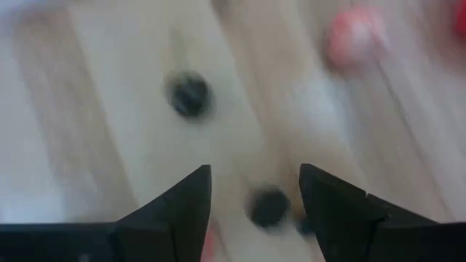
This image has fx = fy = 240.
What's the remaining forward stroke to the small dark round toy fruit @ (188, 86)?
approx. 39 millimeters

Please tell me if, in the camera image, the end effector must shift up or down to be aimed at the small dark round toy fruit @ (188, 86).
up

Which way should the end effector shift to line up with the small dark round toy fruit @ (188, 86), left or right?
left

